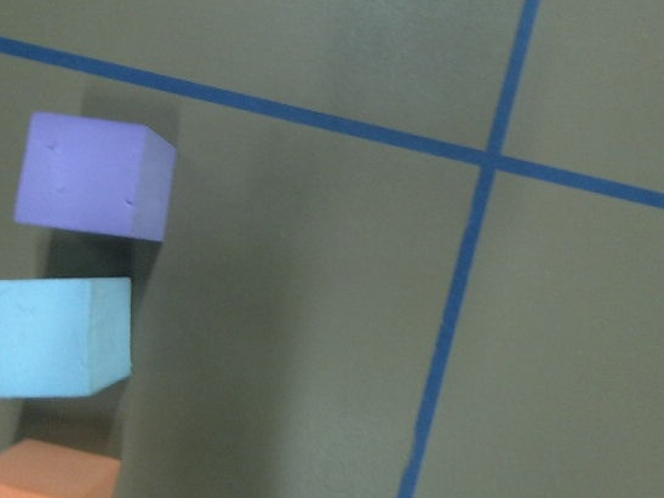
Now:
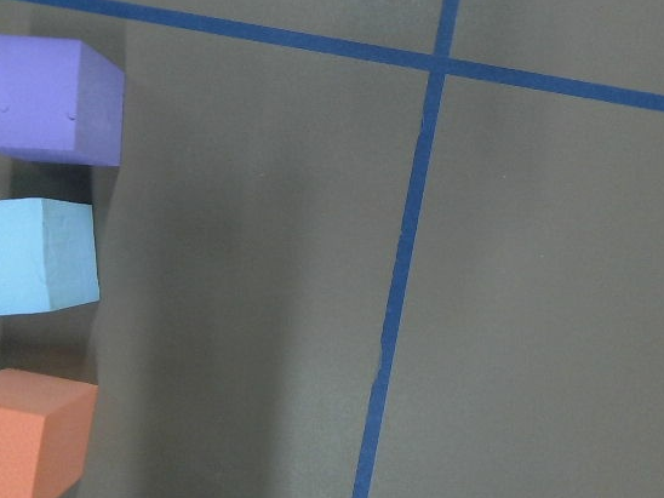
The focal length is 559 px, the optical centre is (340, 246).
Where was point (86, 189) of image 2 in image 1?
[125, 259]
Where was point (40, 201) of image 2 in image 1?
[88, 282]
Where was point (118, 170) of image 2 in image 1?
[161, 244]
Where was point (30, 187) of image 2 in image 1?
[69, 256]
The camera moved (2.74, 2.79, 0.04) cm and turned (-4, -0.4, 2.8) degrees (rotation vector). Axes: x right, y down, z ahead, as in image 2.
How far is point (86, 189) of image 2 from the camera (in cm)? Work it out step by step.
Match in image 1: (125, 259)
Lens distortion: small
Corrected for the turn = (125, 259) rotated by (4, 0.4, -2.8) degrees = (129, 230)
Parallax in x = 129 − 86 = 43 px
Pixels from centre = 129 − 340 = -211 px
Depth = (focal length × move right − pixels from centre × move ahead) ÷ parallax = (559 × 2.74 − (-211) × 0.04) ÷ 43 = (1531.66 − (-8.44)) ÷ 43 = 1540.1 ÷ 43 = 35.8 cm
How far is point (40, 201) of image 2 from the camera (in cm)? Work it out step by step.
Match in image 1: (88, 282)
Lens distortion: small
Corrected for the turn = (88, 282) rotated by (4, 0.4, -2.8) degrees = (94, 255)
Parallax in x = 94 − 40 = 54 px
Pixels from centre = 94 − 340 = -246 px
Depth = (focal length × move right − pixels from centre × move ahead) ÷ parallax = (559 × 2.74 − (-246) × 0.04) ÷ 54 = (1531.66 − (-9.84)) ÷ 54 = 1541.5 ÷ 54 = 28.5 cm
